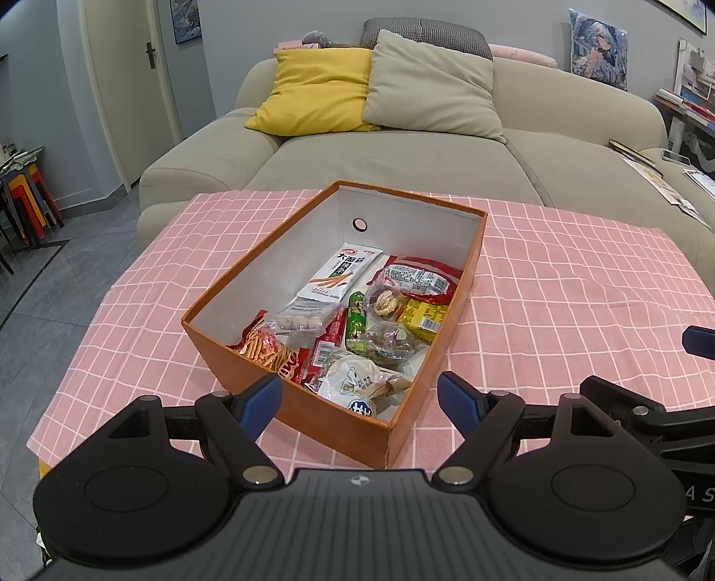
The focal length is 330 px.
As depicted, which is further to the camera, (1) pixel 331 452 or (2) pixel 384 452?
(1) pixel 331 452

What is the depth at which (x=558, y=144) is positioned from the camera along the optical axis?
0.898 meters

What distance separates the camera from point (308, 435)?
30.3 centimetres

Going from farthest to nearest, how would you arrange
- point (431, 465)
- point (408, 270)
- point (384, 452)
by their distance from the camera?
point (408, 270) > point (431, 465) > point (384, 452)

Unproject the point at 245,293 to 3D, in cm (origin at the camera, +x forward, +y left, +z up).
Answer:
(34.5, 12.3, 0.7)

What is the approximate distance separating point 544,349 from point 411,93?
0.833 meters

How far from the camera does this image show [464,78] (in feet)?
2.888

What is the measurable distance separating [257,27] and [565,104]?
134.0 centimetres

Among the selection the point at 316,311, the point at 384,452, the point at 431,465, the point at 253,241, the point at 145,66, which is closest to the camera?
the point at 384,452

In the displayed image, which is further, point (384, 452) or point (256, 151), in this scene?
point (256, 151)

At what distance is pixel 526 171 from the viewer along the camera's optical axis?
2.481ft

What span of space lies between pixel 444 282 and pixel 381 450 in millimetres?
235

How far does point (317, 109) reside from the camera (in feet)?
2.877

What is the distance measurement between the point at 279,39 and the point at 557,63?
123.7 centimetres

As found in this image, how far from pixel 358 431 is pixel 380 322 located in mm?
161

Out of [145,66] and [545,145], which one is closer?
[545,145]

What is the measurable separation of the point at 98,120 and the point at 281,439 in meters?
2.255

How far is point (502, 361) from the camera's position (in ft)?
1.169

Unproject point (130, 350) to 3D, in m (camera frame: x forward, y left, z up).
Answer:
(0.385, 0.322, -0.070)

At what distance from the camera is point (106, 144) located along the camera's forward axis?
4.903ft

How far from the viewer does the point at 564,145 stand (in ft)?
2.932

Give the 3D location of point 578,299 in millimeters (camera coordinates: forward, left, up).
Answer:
(415, -323, 1)

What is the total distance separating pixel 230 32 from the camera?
105.0 cm
